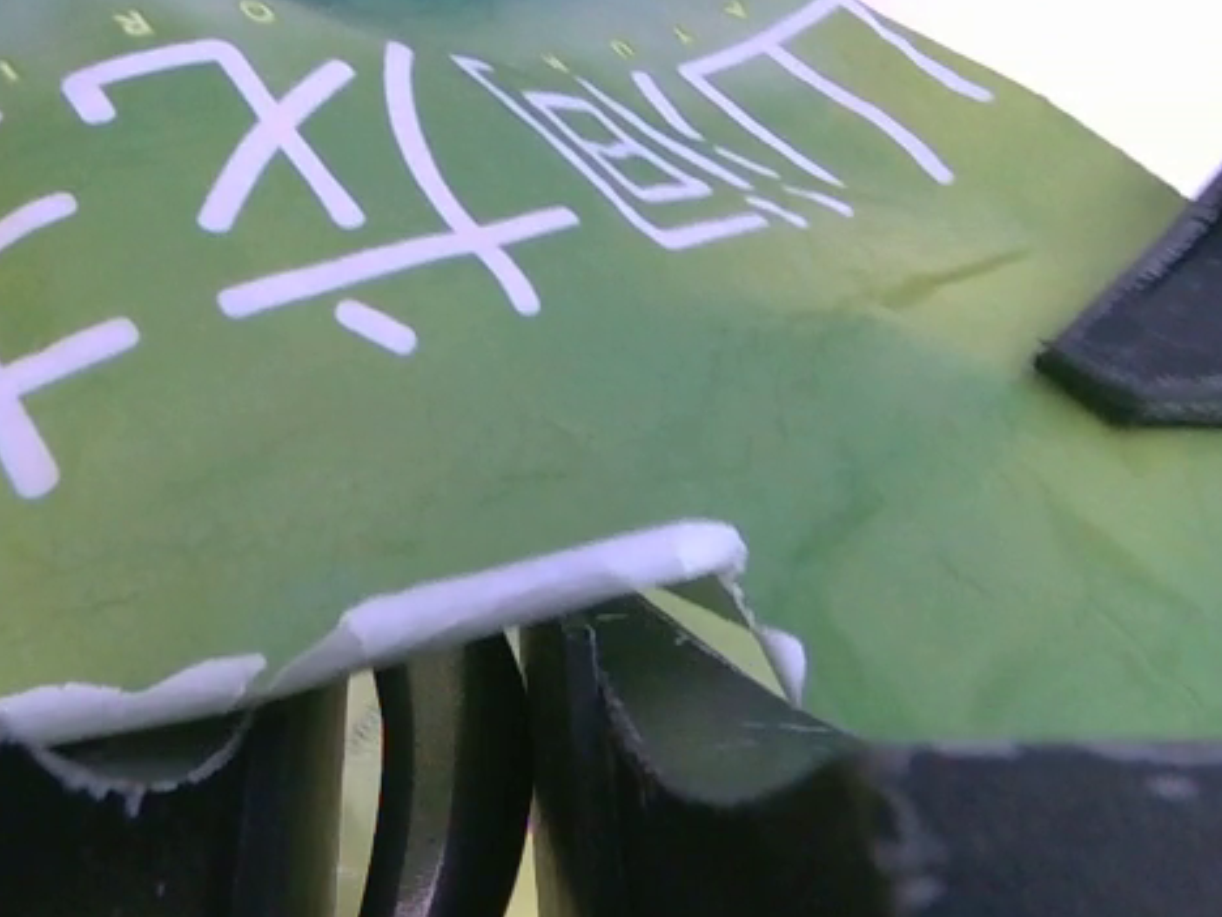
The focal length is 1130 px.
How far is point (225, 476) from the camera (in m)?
0.079
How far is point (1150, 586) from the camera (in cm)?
11.3
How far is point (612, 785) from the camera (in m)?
0.068
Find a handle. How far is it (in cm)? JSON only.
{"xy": [455, 704], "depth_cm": 10.8}
